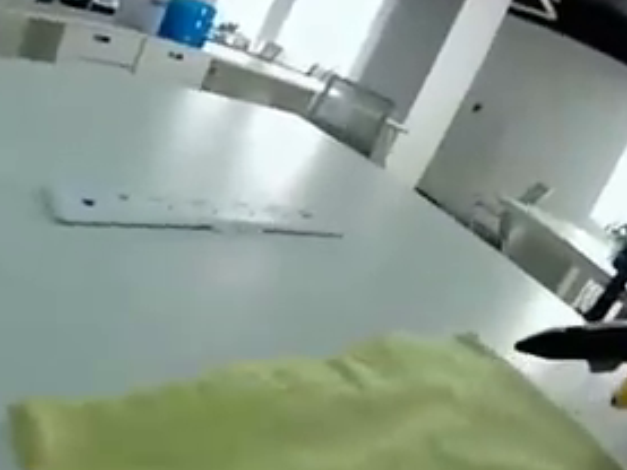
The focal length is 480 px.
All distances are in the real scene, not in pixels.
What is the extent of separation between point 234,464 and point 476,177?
5.33 meters

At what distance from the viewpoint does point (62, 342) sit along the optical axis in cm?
19.7

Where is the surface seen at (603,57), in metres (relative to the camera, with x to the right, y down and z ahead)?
(3.107, -2.045, 4.234)

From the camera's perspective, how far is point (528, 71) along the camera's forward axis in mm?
4792

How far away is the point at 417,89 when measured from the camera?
167.96 inches

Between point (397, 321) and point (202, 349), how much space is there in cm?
18.5

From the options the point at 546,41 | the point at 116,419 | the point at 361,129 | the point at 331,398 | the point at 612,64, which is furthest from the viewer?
the point at 546,41

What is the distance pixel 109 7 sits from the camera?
491.7 centimetres

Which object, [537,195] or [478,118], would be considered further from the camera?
[478,118]

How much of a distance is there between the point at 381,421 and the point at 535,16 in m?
5.82

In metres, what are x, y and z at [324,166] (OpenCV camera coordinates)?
(0.019, -0.114, 0.784)

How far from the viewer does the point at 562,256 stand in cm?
209.7

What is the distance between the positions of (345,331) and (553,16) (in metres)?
5.59

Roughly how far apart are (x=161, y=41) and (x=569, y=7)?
4.33 metres

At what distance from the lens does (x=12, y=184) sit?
0.30 metres

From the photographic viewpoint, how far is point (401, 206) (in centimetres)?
76.4

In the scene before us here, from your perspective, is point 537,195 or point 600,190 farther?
point 600,190

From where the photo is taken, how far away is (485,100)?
5.08 metres

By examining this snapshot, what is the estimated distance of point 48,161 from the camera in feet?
1.20

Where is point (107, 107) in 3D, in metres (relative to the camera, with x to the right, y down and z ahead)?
(-0.273, -0.181, 0.590)

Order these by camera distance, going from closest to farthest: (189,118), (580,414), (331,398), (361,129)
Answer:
(331,398)
(580,414)
(189,118)
(361,129)

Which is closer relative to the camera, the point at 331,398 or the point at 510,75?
the point at 331,398

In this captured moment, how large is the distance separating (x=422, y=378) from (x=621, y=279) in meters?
0.80
